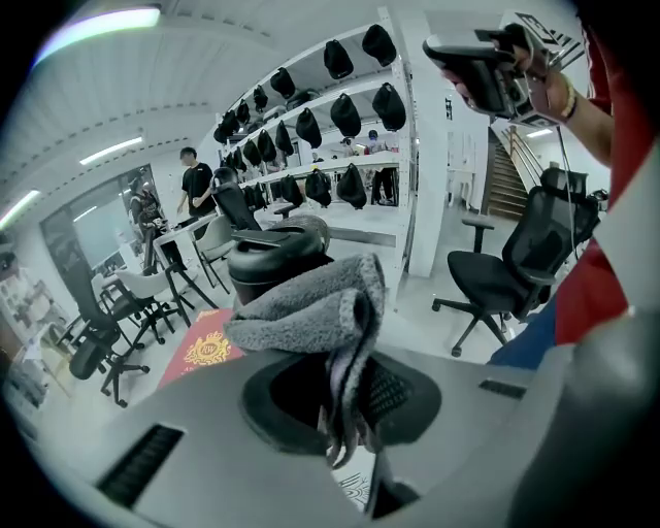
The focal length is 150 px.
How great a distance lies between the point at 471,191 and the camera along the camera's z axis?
2294mm

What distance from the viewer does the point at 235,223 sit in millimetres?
1289

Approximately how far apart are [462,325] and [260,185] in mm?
2100

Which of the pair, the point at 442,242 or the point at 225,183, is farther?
the point at 442,242

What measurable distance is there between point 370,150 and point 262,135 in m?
0.90

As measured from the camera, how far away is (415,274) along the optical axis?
1.44 metres

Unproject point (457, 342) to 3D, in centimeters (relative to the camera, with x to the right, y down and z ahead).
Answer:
(79.0, 51.6, 76.6)

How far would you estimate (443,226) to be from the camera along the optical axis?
2222 mm

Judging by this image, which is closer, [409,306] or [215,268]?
[409,306]

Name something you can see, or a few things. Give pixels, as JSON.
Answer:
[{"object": "kettle", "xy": [271, 260]}, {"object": "folded grey cloth", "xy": [316, 304]}]

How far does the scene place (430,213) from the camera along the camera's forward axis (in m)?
1.14

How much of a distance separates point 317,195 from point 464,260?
3.396 ft

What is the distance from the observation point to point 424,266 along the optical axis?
136.2 centimetres

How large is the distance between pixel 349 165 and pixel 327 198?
272mm

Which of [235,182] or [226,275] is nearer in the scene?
[235,182]

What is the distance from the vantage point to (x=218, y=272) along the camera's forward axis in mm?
1946

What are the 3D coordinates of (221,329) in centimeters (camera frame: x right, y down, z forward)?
(-22.0, 13.3, 25.3)

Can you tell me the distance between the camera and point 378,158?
2.454 feet
